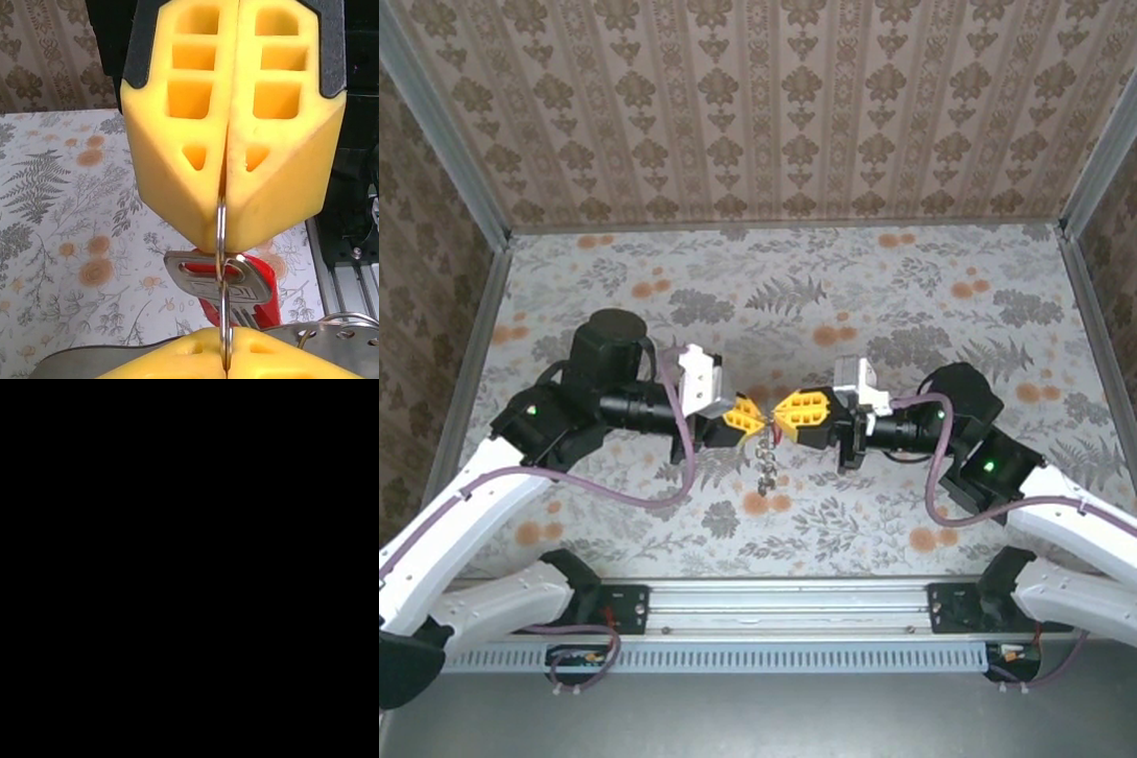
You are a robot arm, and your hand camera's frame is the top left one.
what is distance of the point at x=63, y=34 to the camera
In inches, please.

28.1 inches

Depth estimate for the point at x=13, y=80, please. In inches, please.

30.8 inches

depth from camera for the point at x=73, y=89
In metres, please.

0.789 metres

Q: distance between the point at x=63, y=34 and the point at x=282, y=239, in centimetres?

51.4 centimetres

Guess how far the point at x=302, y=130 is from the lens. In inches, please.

3.2 inches

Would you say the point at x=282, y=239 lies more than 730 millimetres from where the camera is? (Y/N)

N

